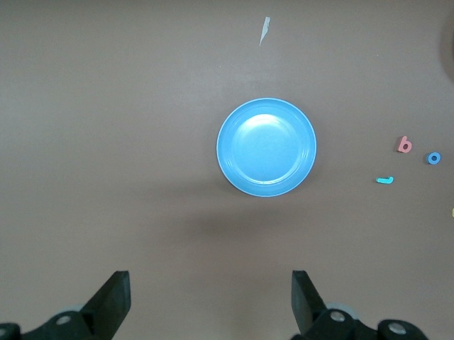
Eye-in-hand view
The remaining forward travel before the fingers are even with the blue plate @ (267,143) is 16 inches.
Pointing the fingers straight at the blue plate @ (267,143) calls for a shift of 3 inches to the right and 3 inches up.
